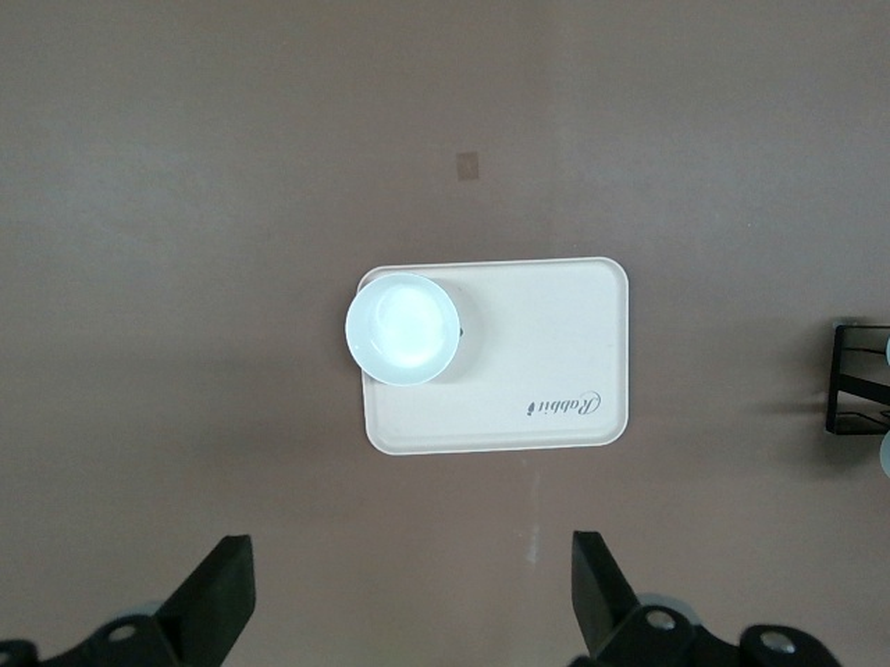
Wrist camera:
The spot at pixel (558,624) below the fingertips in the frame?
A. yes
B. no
A. yes
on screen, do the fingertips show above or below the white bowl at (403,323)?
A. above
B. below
B. below
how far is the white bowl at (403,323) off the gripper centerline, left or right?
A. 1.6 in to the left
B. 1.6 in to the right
A. 1.6 in to the left
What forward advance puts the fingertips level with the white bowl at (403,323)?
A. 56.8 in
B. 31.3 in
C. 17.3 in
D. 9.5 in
C. 17.3 in
